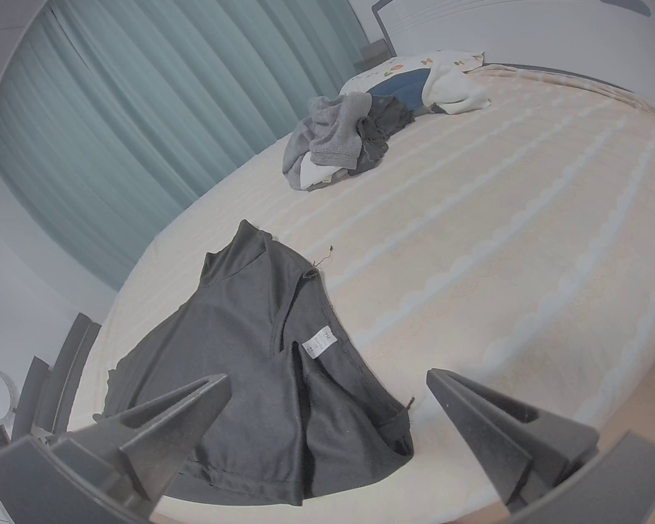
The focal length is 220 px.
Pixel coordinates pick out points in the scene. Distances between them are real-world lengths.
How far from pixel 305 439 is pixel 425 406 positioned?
96mm

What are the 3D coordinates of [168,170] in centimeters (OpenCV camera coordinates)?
(-118.7, -69.1, 131.3)

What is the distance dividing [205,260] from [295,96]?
141.6 centimetres

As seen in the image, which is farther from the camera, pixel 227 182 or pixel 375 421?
pixel 227 182

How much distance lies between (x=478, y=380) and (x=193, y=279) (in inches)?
20.20

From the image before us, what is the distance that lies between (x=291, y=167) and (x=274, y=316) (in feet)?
1.237

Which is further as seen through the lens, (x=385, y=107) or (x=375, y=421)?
(x=385, y=107)

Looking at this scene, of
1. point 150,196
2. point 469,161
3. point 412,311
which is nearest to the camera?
point 412,311

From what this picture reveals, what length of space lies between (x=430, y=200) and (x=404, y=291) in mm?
133

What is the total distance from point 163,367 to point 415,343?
0.386 m

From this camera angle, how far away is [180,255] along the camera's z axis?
607 mm

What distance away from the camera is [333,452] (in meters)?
0.123

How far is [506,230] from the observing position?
0.174 m

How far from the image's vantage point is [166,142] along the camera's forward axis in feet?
3.895

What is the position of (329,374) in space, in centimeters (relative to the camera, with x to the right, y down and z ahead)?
(0.2, 9.7, 17.3)

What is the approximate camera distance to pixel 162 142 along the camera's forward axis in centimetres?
117.6

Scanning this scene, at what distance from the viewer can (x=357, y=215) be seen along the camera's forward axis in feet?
0.976

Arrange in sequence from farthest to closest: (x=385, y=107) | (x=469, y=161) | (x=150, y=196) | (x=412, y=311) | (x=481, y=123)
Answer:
(x=150, y=196)
(x=385, y=107)
(x=481, y=123)
(x=469, y=161)
(x=412, y=311)

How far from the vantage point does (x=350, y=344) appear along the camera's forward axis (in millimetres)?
181

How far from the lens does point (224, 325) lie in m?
0.275

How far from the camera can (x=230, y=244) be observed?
426 millimetres

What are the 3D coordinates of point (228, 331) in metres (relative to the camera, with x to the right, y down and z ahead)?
(-0.133, 0.092, 0.265)

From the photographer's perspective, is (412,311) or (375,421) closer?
(375,421)
